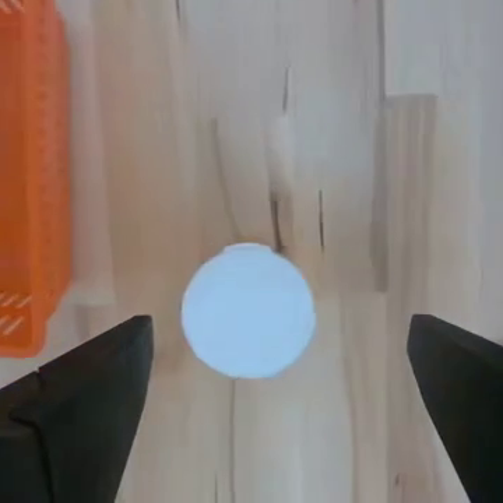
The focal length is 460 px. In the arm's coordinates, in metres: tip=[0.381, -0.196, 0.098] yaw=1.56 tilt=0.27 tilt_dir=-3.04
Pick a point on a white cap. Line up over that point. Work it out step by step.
White cap: at (248, 305)
Where the gripper would land: (273, 297)
Error right in the image ≈ -0.009 m
Error up in the image ≈ -0.002 m
Image right, in the arm's axes = (cos(yaw), sin(yaw)) = (cos(1.56), sin(1.56)) = (0.011, 1.000)
Image up, in the arm's axes = (-sin(yaw), cos(yaw)) = (-1.000, 0.011)
Move = error right × image right + error up × image up = -0.009 × (0.011, 1.000) + (-0.002) × (-1.000, 0.011) = (0.002, -0.009) m
New position = tip + move = (0.381, -0.196) + (0.002, -0.009) = (0.383, -0.205) m
Length of the move = √(0.002² + (-0.009)²) = 0.009 m
Already lined up (within 0.02 m)? 0.009 < 0.02, so yes
